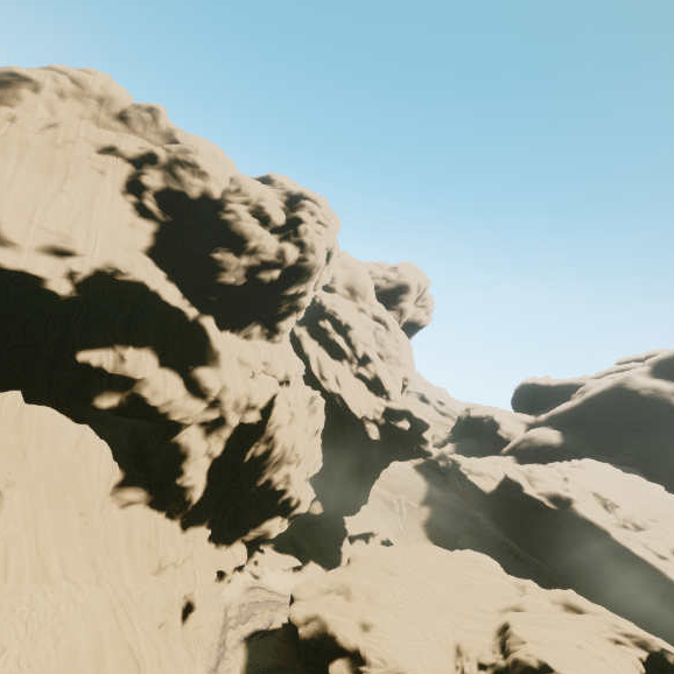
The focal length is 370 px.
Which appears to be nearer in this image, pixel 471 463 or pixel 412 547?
pixel 412 547

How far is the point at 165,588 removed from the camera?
878 inches

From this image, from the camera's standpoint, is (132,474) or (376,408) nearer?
(132,474)

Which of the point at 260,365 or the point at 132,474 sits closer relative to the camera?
the point at 132,474

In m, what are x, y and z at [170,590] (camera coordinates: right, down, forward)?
(-10.07, 15.28, 22.32)

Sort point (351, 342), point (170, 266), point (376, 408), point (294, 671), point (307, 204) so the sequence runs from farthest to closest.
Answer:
point (351, 342)
point (376, 408)
point (307, 204)
point (170, 266)
point (294, 671)

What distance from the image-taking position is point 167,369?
94.7 ft

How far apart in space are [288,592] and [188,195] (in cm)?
3959

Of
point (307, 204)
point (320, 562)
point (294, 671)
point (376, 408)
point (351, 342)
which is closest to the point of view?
point (294, 671)

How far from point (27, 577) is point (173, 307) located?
1948 cm

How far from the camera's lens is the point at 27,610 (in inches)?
480

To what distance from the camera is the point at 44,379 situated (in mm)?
25319

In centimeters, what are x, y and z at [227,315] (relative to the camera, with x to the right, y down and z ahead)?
(-988, -195, 3317)

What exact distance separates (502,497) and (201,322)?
49742 mm

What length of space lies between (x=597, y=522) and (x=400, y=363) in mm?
31980

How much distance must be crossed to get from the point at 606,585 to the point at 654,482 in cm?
3297

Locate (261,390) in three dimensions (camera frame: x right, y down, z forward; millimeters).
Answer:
(-6526, 4540, 31826)

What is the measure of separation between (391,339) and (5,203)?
51.3 metres

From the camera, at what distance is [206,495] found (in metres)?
28.4

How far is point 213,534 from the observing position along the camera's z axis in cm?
3138

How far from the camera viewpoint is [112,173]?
1228 inches

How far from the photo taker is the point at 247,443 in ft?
101

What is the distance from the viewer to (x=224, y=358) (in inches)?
1220
